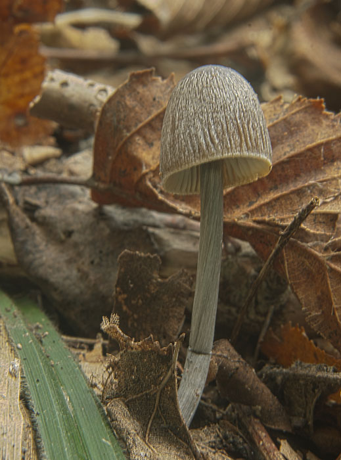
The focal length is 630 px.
From the camera, how far is the mushroom at pixel (207, 167) in centimetres? Return JSON.
=> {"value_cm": 10.4}
Find the depth of the mushroom stem at pixel (204, 288). [centimetres] Return JSON.
=> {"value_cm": 10.4}
Tell me the distance from the viewpoint to the spot at pixel (290, 388). [centimetres] Return JSON.
=> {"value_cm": 10.9}
How far off is the orange leaf at pixel (130, 135) from whoever took this picture in centimetres? Return JSON.
=> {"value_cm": 12.3}
The spot at pixel (54, 391) vs the spot at pixel (279, 117): is the first one farther from the camera? Return JSON.
=> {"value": false}
Let me know the depth of the twig at pixel (271, 259). [centimetres] Return JSON.
=> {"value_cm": 11.0}
In this image, is the spot at pixel (324, 281) over 15 centimetres away from the camera? Return JSON.
=> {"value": false}
